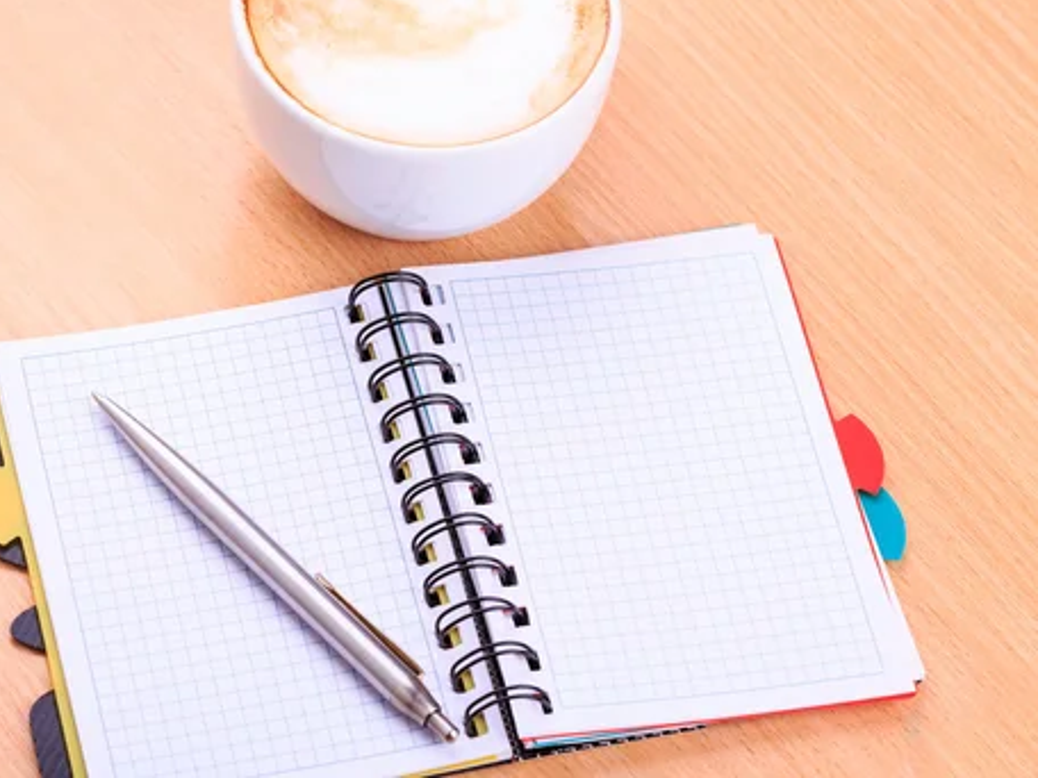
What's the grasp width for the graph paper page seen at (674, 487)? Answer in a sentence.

The real-world width of the graph paper page seen at (674, 487) is close to 3.4 inches.

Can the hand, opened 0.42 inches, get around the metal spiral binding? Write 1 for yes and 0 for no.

0

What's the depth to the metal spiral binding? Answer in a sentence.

Along the camera's viewing axis, the metal spiral binding is 27.1 inches out.

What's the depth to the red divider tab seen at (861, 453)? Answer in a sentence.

In camera coordinates, the red divider tab seen at (861, 453) has a depth of 27.9 inches.

